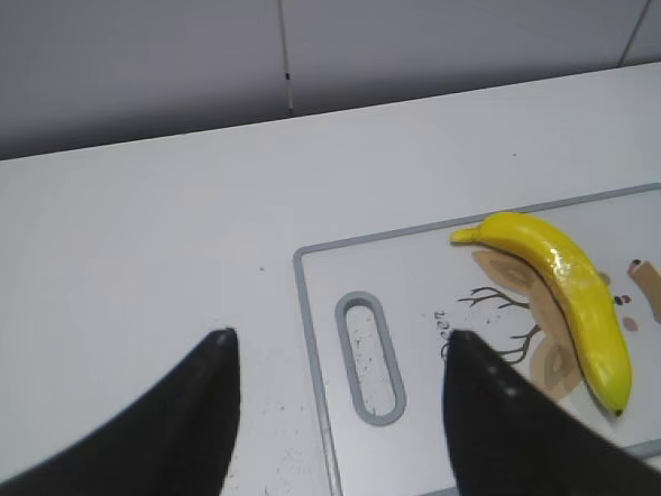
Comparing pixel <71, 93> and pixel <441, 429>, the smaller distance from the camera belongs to pixel <441, 429>.
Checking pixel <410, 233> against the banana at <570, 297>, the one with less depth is the banana at <570, 297>.
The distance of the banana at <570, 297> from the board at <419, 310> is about 11.7 cm.
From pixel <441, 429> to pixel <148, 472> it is 37.2 cm.
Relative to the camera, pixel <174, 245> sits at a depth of 52.1 cm.
